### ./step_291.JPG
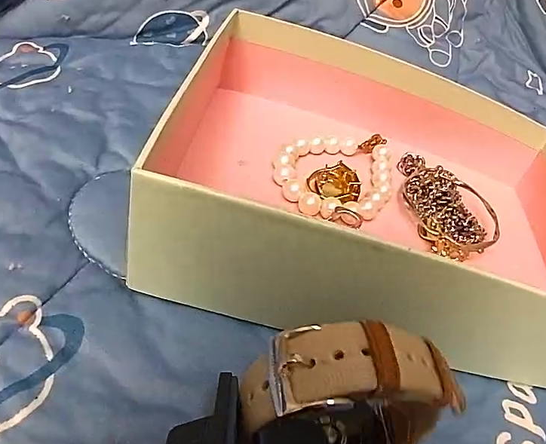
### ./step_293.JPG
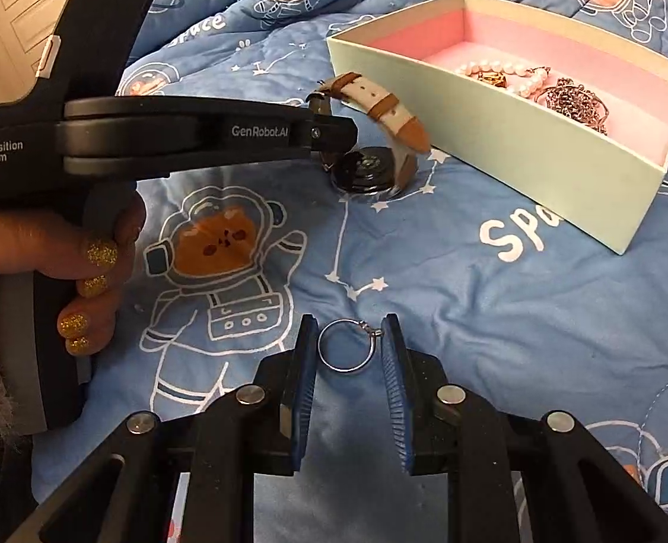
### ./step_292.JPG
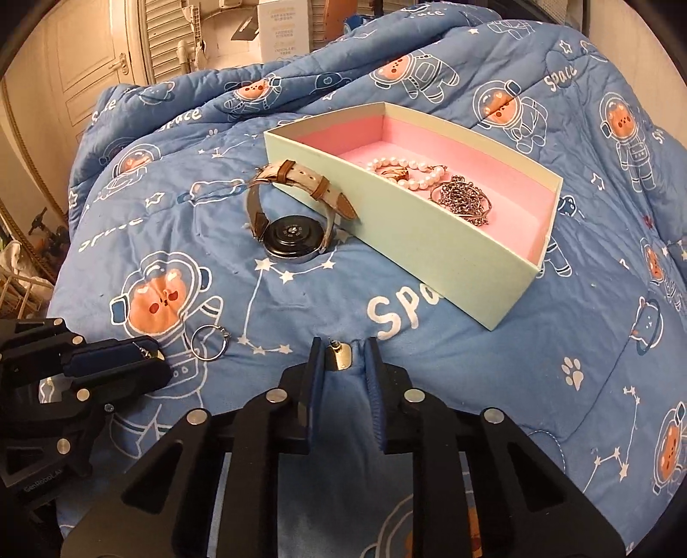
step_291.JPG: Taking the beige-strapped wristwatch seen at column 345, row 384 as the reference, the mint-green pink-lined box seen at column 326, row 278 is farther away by 4 centimetres.
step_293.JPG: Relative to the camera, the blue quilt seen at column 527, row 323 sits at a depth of 12 centimetres.
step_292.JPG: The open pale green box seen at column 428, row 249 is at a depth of 13 centimetres.
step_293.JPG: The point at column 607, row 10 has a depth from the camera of 19 centimetres.
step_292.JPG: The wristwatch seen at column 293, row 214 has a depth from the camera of 19 centimetres.
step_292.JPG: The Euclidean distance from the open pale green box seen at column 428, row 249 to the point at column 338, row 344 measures 6 centimetres.
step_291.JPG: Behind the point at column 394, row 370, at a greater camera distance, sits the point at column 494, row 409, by 6 centimetres.
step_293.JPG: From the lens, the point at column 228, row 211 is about 18 centimetres away.
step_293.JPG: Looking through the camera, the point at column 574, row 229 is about 14 centimetres away.
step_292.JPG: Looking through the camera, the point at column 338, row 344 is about 12 centimetres away.
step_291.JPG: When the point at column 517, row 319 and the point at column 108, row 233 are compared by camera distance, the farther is the point at column 108, row 233.
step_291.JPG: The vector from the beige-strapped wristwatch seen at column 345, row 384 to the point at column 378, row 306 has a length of 5 centimetres.
